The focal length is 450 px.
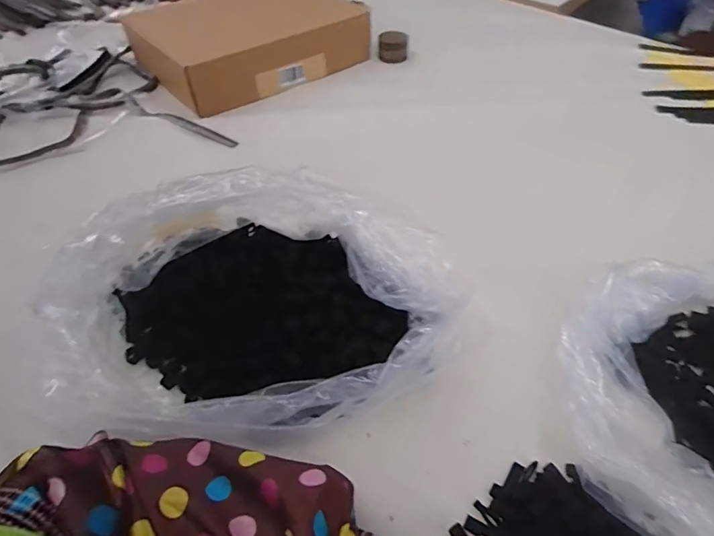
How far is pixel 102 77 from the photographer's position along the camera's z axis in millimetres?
817

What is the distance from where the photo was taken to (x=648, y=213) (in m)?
0.616

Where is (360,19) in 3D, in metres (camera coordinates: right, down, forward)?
(0.007, -0.456, 0.835)

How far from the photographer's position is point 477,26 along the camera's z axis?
0.920 meters

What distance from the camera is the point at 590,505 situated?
327mm

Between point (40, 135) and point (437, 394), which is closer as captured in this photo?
point (437, 394)

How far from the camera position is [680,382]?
40.5 centimetres

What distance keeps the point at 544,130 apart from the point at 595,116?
3.12 inches

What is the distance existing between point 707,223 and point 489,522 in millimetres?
502

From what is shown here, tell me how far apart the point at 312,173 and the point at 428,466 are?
27.6 centimetres

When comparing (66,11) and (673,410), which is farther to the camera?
(66,11)

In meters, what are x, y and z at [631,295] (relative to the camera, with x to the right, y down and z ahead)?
(0.251, 0.025, 0.404)

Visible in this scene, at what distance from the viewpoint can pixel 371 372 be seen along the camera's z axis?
0.318 metres

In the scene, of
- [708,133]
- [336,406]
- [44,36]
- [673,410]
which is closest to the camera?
[336,406]

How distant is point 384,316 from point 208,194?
19.6cm

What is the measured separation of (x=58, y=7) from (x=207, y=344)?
1086mm

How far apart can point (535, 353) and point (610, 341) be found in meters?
0.066

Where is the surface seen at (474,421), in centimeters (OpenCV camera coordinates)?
(10.2, 13.3, 38.7)

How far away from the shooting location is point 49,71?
0.827m

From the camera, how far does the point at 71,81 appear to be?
80.4cm

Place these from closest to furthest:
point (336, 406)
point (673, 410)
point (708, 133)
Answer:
point (336, 406) → point (673, 410) → point (708, 133)

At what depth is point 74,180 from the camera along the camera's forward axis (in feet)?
2.269

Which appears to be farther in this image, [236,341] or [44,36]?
[44,36]
